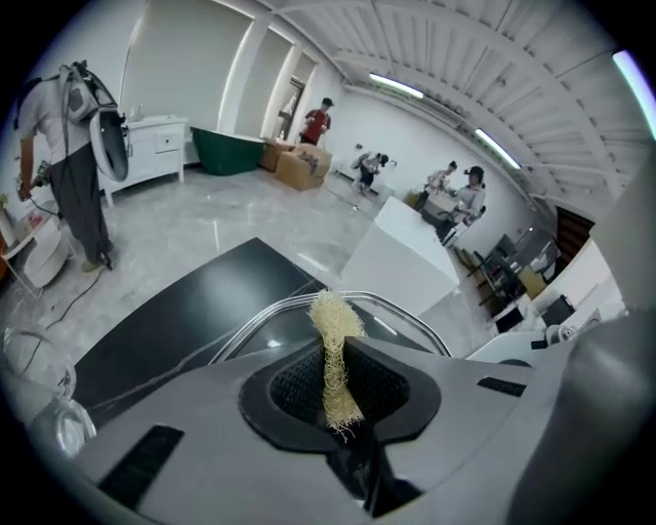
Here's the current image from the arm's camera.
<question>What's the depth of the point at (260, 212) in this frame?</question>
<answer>1.54 m</answer>
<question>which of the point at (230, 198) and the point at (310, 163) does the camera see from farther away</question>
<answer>The point at (310, 163)</answer>
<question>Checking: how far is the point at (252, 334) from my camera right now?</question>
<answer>0.12 m</answer>
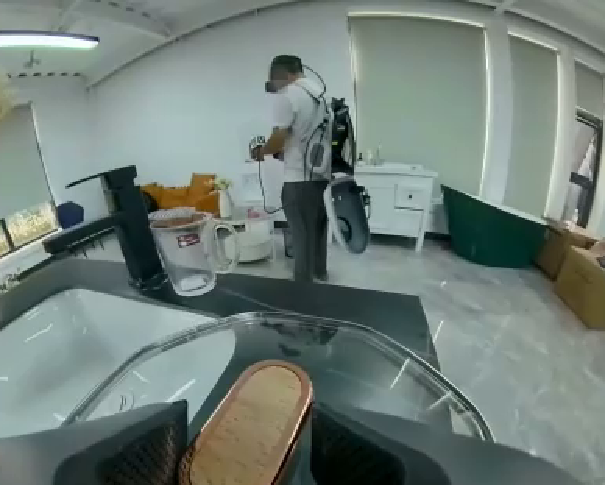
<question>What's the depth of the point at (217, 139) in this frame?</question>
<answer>2.89 m</answer>
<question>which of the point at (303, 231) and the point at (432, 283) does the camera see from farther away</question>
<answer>The point at (432, 283)</answer>
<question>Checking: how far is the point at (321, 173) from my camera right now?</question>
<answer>1.39 m</answer>
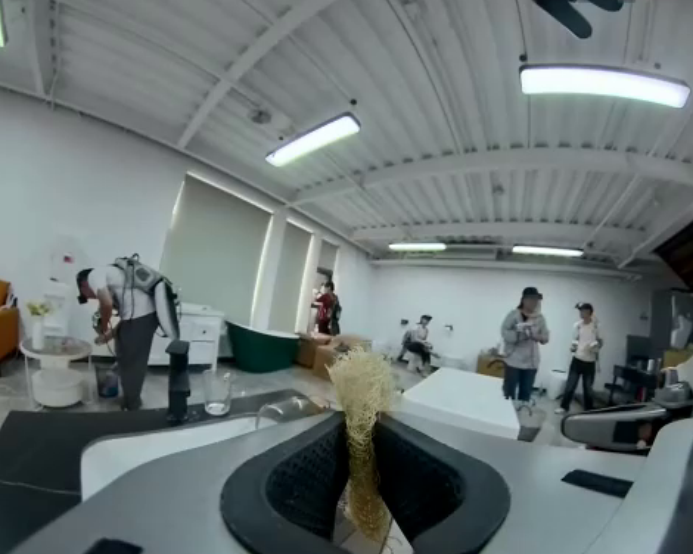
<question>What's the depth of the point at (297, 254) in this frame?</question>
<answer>4.14 m</answer>
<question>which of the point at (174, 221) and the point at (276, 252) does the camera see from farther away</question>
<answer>The point at (276, 252)</answer>
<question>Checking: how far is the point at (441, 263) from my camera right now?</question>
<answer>4.67 m</answer>
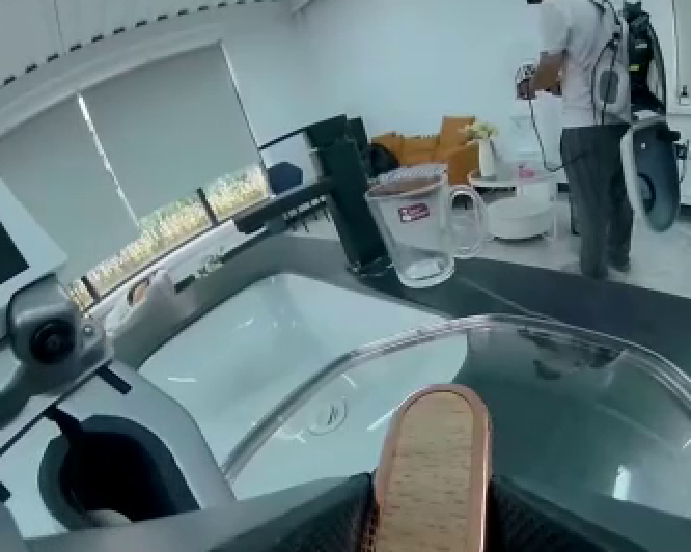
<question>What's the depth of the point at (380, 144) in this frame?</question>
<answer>3.71 m</answer>
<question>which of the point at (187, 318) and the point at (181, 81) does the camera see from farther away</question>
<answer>The point at (181, 81)</answer>
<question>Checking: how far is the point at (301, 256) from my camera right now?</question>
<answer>0.57 m</answer>
